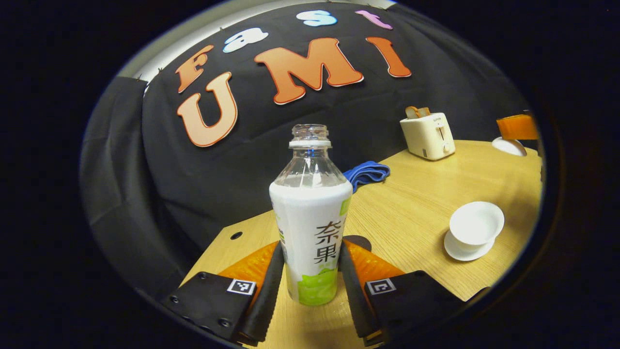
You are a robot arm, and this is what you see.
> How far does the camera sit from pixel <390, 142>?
approximately 22.6 inches
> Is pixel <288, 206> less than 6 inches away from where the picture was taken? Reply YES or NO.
YES
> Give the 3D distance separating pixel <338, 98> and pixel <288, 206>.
approximately 21.3 inches
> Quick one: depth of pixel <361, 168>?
approximately 18.1 inches
